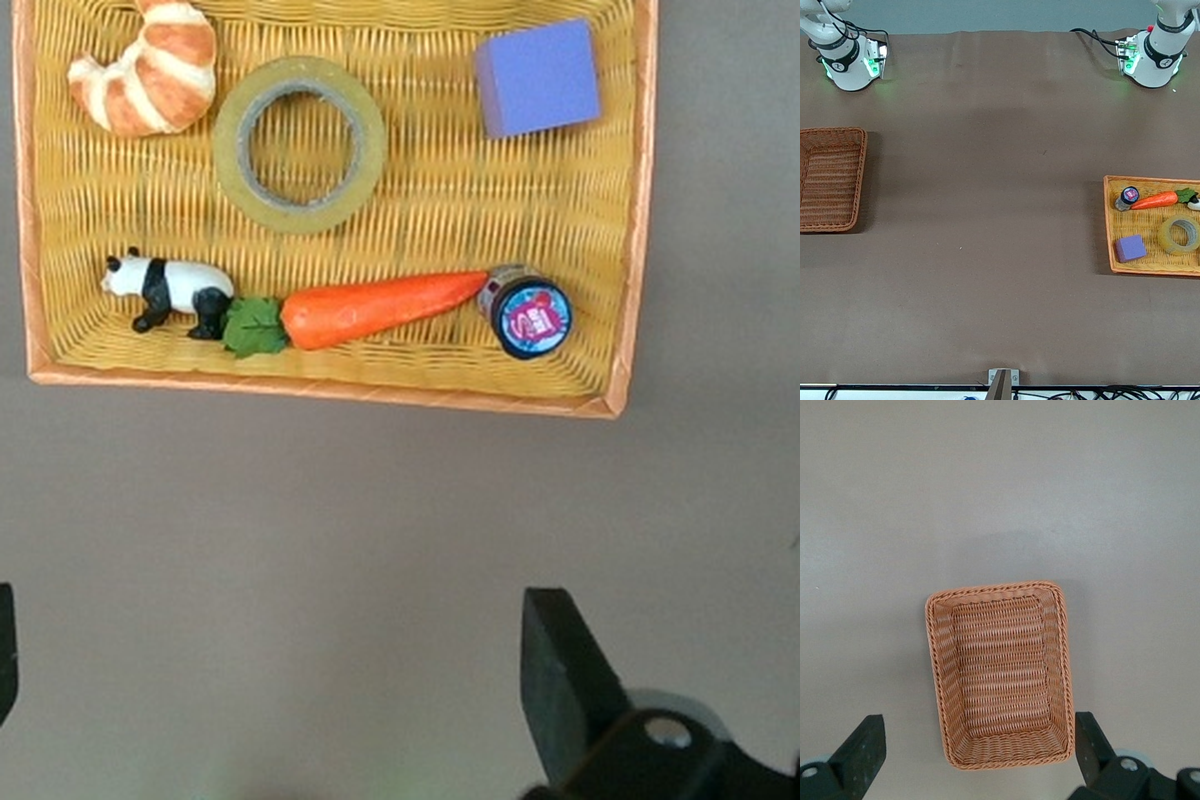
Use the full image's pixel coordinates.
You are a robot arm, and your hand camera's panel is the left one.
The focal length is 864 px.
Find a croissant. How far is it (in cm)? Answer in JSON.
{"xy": [145, 65], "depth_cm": 54.7}
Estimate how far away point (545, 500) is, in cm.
64.1
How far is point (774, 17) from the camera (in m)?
0.579
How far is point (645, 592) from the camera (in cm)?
65.2
